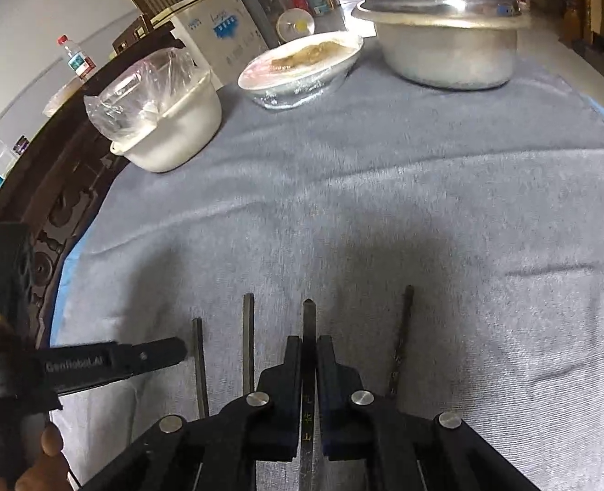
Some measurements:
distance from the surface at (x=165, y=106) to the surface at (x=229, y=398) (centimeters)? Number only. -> 31.4
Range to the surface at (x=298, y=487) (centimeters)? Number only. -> 12.2
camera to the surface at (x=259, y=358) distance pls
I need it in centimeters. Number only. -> 17.6
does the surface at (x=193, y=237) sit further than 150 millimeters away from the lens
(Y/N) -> Y.
